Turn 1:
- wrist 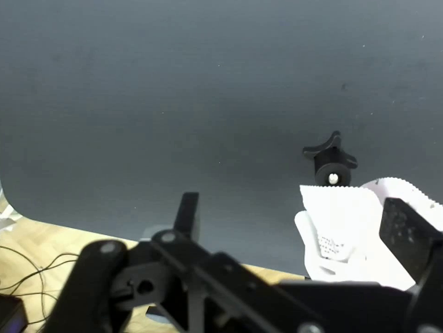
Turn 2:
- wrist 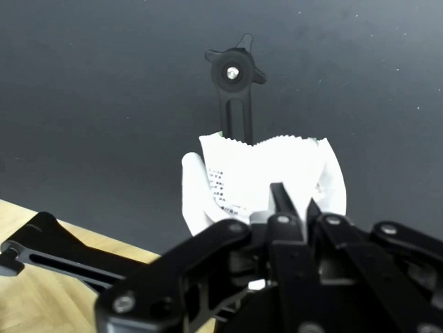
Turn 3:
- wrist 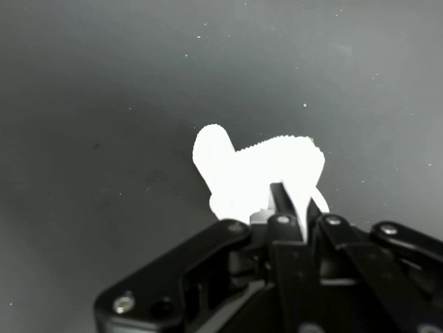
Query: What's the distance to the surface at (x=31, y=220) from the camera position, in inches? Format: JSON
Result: {"answer_in": 14.3}
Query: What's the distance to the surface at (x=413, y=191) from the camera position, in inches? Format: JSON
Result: {"answer_in": 13.8}
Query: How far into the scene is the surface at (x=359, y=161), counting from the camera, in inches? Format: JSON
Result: {"answer_in": 13.6}
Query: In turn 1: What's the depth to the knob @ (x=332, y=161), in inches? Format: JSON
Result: {"answer_in": 9.5}
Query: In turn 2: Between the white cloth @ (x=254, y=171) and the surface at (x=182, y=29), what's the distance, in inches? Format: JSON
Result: {"answer_in": 11.6}
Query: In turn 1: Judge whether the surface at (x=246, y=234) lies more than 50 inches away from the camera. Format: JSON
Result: {"answer": false}
